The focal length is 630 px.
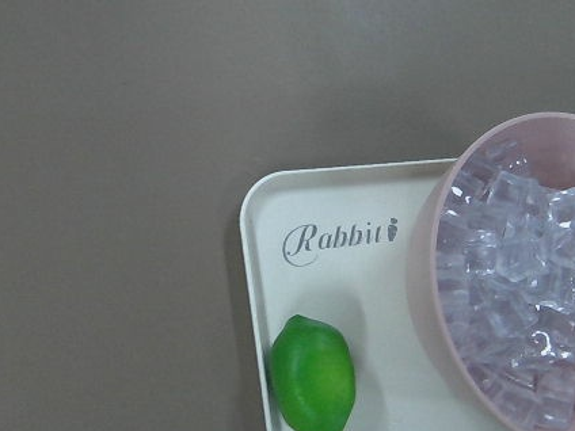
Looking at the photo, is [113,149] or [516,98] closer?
[113,149]

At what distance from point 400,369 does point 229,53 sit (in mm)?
244

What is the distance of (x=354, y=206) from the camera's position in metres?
0.437

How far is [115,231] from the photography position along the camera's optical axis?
38.6cm

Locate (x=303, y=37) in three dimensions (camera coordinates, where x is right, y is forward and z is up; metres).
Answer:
(0.011, 0.455, 0.129)

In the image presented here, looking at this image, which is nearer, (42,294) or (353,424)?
(42,294)

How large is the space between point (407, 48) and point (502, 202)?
0.511 feet

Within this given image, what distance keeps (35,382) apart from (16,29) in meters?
0.217

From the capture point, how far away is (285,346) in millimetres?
365

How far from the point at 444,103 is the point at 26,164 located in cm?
30.0

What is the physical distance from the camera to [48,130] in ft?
1.267

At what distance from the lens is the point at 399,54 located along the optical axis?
1.566 feet

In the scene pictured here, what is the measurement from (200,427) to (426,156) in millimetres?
246

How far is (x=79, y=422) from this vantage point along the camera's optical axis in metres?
0.358

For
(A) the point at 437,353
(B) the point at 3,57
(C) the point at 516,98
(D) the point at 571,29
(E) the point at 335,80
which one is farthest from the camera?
(D) the point at 571,29

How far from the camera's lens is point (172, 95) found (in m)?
0.416

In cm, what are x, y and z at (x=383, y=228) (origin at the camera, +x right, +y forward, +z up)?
(6.7, 44.1, -0.9)

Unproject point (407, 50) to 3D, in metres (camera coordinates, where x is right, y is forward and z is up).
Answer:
(0.091, 0.481, 0.126)

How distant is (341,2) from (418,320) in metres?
0.245

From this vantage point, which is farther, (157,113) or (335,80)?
(335,80)

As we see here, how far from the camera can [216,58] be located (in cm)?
43.1

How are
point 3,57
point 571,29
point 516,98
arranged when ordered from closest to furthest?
point 3,57, point 516,98, point 571,29

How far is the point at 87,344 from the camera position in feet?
1.206
